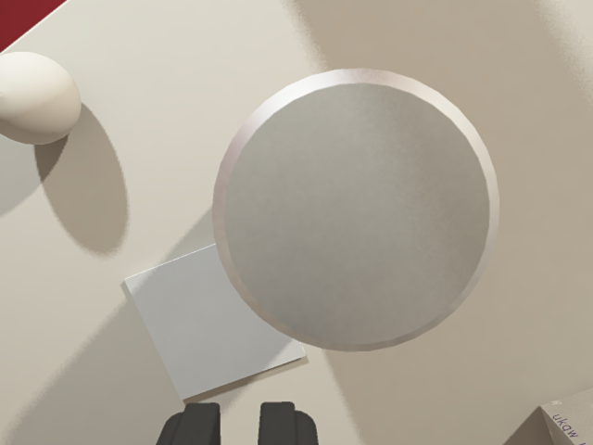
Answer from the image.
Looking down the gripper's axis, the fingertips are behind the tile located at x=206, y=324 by 12 cm.
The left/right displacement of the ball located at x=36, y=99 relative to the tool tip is 9 cm left.
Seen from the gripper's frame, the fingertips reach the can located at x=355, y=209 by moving 3 cm right, 6 cm up and 0 cm forward.
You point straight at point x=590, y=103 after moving 16 cm right and 10 cm up.
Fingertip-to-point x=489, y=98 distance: 18 cm.
